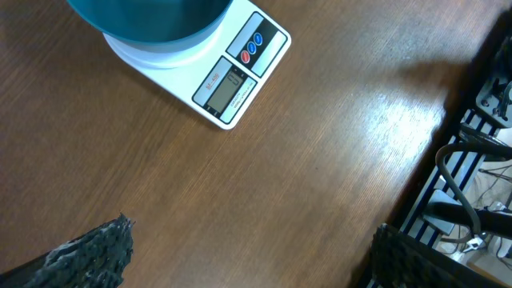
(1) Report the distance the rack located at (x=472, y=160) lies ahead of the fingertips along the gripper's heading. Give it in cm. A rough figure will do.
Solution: 25 cm
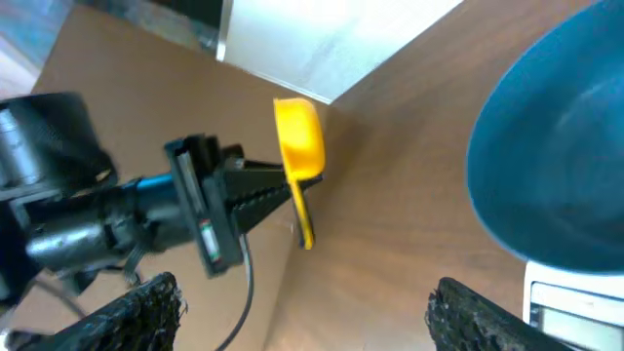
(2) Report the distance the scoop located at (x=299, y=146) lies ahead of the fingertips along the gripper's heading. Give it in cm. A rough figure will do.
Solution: 13 cm
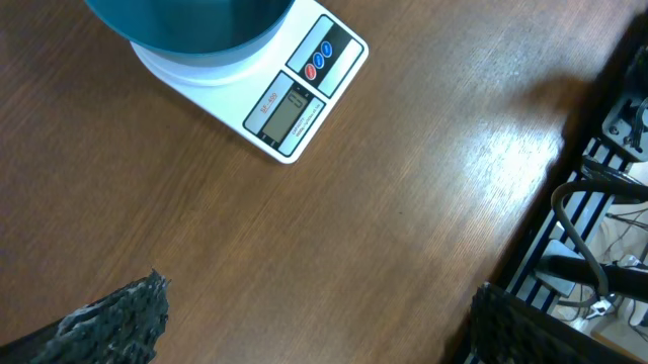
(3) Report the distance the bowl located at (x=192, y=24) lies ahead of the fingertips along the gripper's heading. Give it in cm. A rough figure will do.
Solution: 26 cm
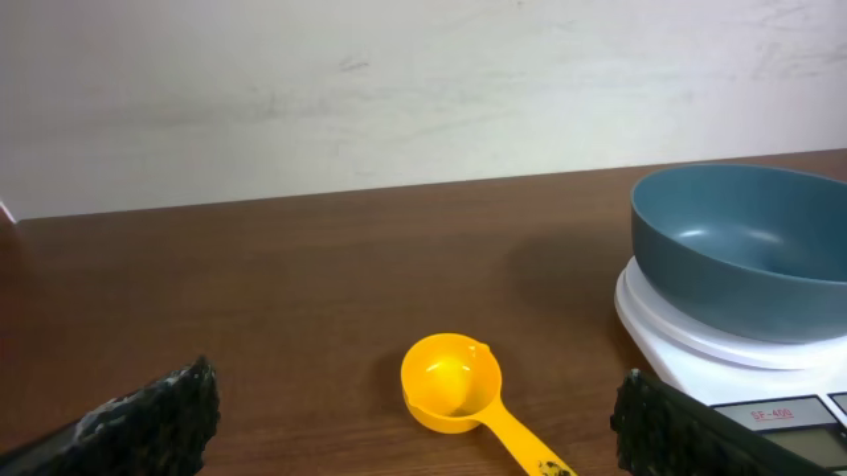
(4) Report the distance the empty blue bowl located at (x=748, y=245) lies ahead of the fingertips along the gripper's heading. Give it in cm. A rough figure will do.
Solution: 25 cm
